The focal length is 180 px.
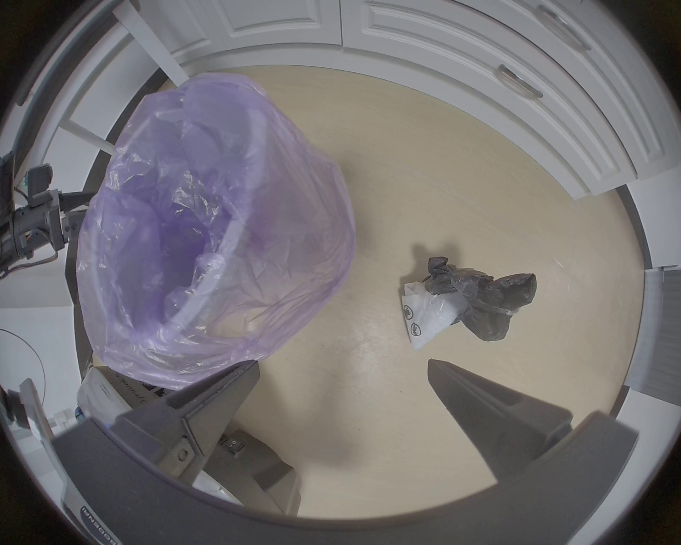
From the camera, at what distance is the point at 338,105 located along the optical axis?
13.33 inches

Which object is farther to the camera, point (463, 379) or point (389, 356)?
point (389, 356)

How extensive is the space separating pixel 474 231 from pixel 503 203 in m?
0.118

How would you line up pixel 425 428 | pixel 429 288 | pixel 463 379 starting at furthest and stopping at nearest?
pixel 425 428, pixel 429 288, pixel 463 379

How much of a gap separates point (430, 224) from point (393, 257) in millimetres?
100

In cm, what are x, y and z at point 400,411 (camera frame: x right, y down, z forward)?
(12.1, 27.9, 30.8)

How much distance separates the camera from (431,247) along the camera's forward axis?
1.044 ft

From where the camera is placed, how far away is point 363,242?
0.324 meters

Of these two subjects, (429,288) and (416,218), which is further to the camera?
(416,218)

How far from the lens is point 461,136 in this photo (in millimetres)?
320

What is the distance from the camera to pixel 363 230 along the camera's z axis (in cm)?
32.6

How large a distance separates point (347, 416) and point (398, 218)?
39.8 cm

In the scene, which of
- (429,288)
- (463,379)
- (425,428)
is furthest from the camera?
(425,428)

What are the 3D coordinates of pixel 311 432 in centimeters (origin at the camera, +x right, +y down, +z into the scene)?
(-6.2, 34.0, 31.5)

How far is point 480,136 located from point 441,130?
11.2 centimetres

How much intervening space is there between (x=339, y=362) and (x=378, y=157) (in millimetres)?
404

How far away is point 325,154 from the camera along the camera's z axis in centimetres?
33.0

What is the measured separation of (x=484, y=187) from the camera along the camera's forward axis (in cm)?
31.5

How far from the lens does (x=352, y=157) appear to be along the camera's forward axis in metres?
0.332

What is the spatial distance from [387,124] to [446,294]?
374 millimetres

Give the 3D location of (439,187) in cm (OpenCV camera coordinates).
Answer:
(19.9, -17.2, 32.1)

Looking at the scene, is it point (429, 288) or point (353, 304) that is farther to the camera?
point (353, 304)

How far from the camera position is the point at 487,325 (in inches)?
6.03
